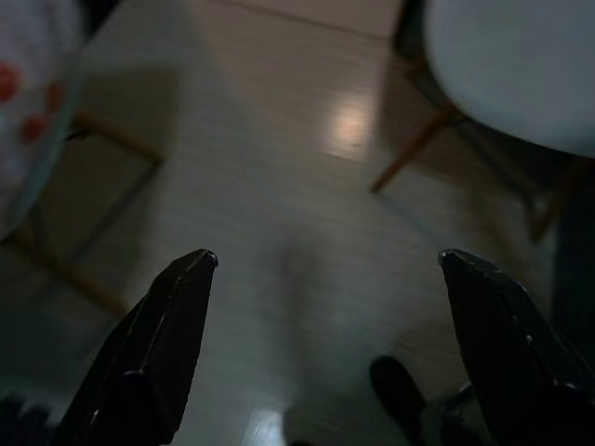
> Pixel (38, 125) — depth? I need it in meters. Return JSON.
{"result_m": 0.388}
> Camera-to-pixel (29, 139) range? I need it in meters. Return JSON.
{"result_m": 0.381}
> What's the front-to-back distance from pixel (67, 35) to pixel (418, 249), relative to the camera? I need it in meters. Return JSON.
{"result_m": 0.458}
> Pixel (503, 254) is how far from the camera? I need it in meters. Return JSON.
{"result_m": 0.870}
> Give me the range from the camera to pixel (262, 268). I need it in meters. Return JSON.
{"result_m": 0.842}
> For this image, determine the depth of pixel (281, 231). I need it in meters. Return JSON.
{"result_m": 0.863}
